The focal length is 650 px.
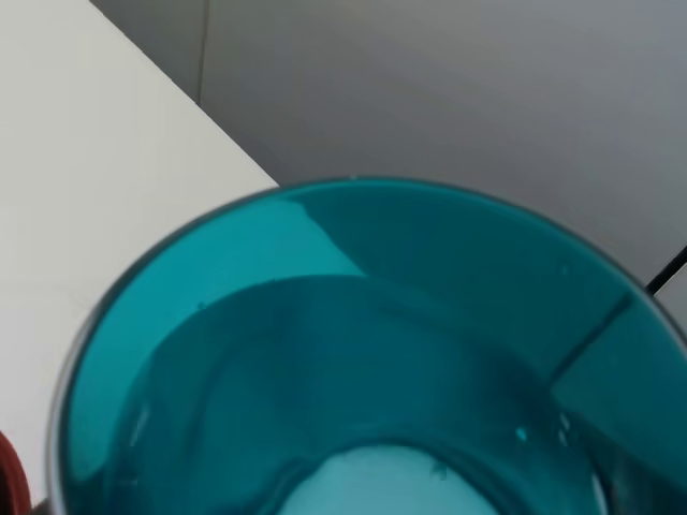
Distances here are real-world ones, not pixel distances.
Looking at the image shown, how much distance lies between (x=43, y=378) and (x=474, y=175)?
286 millimetres

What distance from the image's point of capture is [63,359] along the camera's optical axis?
0.244 m

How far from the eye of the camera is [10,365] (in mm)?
241

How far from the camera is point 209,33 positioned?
501 millimetres

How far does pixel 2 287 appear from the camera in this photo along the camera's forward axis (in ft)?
0.854

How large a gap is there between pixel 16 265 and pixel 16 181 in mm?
45

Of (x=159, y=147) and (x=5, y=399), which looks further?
(x=159, y=147)

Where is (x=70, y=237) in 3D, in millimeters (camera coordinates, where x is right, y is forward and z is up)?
(-119, 284, 9)

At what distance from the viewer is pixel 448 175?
0.440 m

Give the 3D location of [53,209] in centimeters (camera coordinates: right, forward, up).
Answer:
(-12.8, 28.9, 2.2)

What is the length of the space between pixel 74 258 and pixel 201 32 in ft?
0.932

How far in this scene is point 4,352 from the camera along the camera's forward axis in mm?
244

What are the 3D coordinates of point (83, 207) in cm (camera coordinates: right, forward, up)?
(-11.7, 29.4, 2.3)

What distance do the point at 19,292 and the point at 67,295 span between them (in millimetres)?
17

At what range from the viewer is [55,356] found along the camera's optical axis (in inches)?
9.83

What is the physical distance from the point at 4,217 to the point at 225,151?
0.350ft

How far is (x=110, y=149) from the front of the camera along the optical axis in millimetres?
317

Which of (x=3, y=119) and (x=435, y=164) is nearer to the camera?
(x=3, y=119)

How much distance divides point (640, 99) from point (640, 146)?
0.083ft

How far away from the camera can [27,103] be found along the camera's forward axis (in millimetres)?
321

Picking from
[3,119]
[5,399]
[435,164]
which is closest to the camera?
[5,399]

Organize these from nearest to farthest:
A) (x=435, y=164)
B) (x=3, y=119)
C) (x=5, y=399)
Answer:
(x=5, y=399)
(x=3, y=119)
(x=435, y=164)
